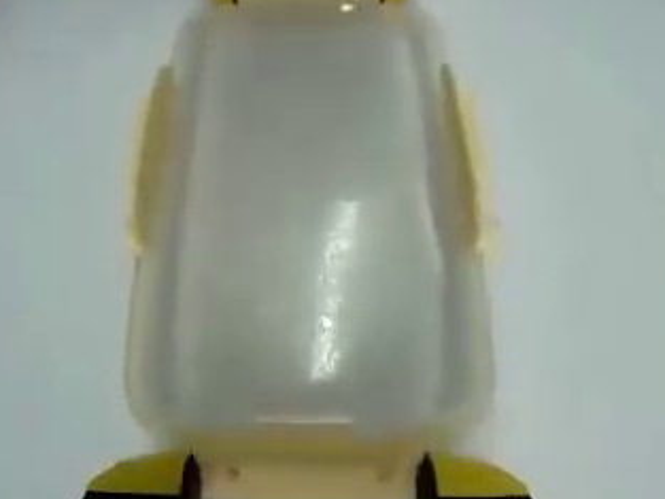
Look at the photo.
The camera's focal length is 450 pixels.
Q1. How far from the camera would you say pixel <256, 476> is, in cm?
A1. roughly 11.2 centimeters

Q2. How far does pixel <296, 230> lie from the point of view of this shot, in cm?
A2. roughly 14.9 centimeters

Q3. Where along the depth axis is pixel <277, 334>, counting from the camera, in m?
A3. roughly 0.138 meters

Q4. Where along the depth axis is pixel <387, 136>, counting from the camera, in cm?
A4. roughly 16.2 centimeters

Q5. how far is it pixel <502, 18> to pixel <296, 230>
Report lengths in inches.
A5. roughly 5.8 inches

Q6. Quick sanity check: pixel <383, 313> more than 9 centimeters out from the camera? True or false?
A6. true

